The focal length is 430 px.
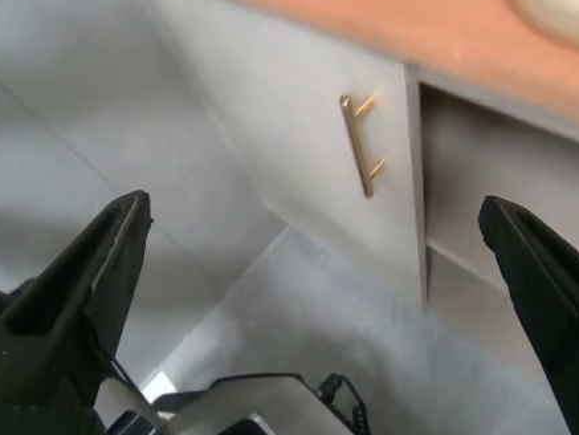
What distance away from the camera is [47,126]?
65.2cm

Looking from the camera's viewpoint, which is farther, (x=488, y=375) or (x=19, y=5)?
(x=488, y=375)

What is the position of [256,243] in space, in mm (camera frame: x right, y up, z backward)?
(-85, -66, -1116)

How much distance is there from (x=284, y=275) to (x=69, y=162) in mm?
615

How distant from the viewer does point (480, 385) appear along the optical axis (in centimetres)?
90.2

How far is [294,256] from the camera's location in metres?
1.158

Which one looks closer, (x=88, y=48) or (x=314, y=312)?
(x=88, y=48)

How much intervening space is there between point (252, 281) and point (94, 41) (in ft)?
2.344

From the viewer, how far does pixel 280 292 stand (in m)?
1.130

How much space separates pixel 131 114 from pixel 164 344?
23.69 inches

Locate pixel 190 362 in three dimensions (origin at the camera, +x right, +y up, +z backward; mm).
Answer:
(-260, -381, -1132)

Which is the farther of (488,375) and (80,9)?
(488,375)

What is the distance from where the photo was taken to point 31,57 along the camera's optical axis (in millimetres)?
589

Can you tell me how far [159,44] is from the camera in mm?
695

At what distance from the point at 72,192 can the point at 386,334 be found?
28.53 inches

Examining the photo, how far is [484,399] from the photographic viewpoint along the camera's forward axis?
0.890 meters

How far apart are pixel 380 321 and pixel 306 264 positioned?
240 millimetres

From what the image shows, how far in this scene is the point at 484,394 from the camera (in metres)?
0.893

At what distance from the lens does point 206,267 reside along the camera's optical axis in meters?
1.032

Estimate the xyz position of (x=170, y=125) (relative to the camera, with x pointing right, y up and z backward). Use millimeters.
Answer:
(-217, 168, -786)

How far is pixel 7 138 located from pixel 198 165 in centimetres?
34.0
